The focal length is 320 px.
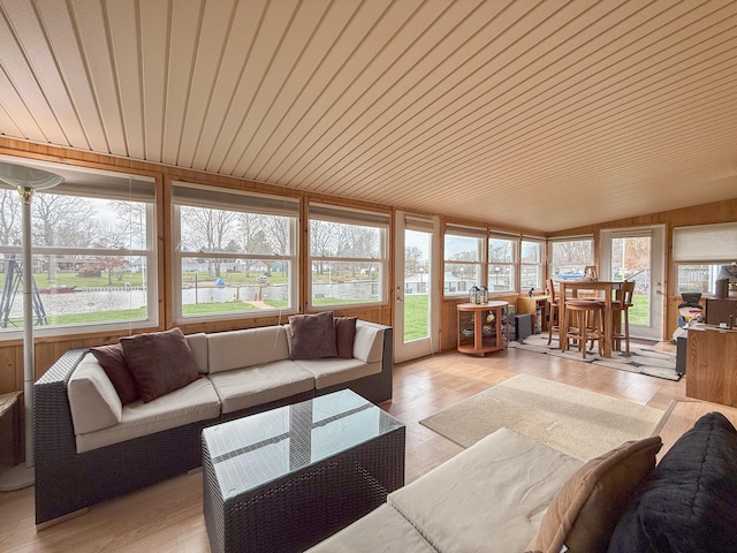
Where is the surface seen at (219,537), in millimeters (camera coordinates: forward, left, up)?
(1277, 602, -1053)

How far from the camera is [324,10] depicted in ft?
4.20

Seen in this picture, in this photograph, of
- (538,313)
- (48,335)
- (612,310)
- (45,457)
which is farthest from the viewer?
(538,313)

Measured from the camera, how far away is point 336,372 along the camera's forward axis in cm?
266

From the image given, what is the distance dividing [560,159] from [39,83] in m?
3.80

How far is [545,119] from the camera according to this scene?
2232 millimetres

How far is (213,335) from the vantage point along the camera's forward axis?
270cm

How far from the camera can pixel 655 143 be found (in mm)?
2812

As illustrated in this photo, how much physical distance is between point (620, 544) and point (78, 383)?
2289 millimetres

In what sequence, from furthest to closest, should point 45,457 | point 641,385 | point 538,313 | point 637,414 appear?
point 538,313 → point 641,385 → point 637,414 → point 45,457

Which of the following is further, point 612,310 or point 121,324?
point 612,310

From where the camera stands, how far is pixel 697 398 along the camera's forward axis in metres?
2.94

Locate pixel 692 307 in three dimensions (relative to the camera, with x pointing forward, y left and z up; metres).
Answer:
(4.49, -4.60, -0.43)

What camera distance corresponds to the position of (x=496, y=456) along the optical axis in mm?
1382

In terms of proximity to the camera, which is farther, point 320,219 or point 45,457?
point 320,219

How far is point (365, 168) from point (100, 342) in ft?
8.71

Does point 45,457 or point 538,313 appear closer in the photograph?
point 45,457

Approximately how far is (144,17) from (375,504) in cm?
240

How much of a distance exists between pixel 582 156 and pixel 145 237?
13.2ft

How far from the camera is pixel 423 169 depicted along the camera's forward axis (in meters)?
3.13

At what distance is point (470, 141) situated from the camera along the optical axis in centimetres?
254

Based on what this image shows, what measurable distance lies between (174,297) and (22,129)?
147 centimetres

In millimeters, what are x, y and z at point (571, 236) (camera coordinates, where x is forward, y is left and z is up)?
(6707, -4309, 842)
